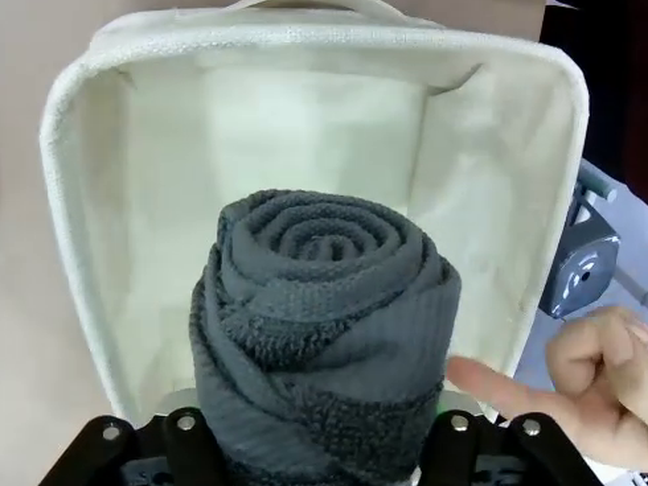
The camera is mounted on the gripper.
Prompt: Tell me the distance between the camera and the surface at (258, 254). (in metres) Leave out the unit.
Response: 0.097

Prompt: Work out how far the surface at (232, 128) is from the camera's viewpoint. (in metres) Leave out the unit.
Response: 0.264

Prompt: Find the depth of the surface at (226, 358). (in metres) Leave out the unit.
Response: 0.094

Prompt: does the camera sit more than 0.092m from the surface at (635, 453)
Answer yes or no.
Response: Yes.

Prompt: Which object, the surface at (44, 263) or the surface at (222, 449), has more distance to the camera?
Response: surface at (44, 263)

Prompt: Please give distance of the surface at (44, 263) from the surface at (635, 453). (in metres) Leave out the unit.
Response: 0.352

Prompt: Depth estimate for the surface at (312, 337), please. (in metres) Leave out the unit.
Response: 0.091

